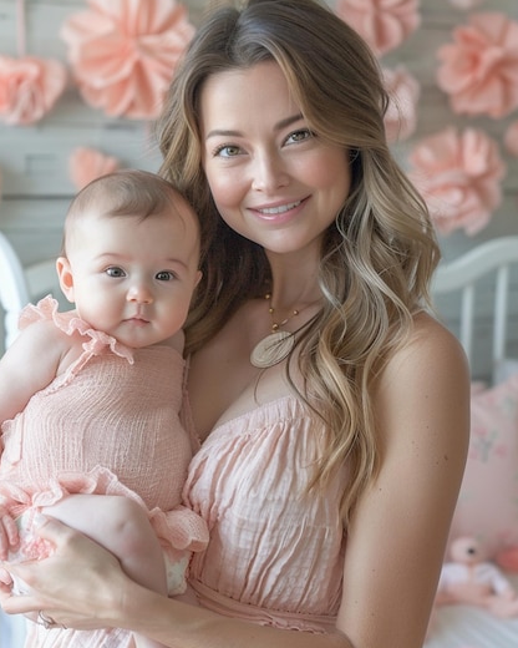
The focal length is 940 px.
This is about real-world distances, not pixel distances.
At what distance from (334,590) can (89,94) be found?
1.30 m

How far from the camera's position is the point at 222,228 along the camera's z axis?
4.82 feet

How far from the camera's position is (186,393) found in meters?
1.31

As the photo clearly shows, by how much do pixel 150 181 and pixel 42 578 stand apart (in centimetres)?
50

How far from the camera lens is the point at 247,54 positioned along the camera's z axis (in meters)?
1.22

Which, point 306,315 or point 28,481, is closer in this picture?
point 28,481

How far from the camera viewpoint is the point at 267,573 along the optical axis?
1.16 metres

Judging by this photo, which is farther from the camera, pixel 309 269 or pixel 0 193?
pixel 0 193

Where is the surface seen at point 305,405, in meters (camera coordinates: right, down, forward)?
(0.06, 0.10, 1.20)

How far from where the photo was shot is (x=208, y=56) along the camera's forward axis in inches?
49.4

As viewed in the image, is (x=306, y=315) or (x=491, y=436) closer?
(x=306, y=315)

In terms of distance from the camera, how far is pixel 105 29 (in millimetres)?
2038

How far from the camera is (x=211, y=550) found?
3.85ft

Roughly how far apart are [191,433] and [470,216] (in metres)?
1.48

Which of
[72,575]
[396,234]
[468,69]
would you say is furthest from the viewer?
[468,69]

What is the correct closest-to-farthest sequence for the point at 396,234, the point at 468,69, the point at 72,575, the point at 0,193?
1. the point at 72,575
2. the point at 396,234
3. the point at 0,193
4. the point at 468,69

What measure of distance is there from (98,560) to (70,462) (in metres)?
0.13

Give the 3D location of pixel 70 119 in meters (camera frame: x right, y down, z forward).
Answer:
(-0.42, -0.46, 2.09)

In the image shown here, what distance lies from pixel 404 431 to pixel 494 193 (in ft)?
5.10

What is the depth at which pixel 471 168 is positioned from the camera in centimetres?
250

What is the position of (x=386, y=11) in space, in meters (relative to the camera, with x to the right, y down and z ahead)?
(0.32, -0.79, 2.38)

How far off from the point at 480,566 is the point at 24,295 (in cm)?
124

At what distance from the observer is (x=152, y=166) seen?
222cm
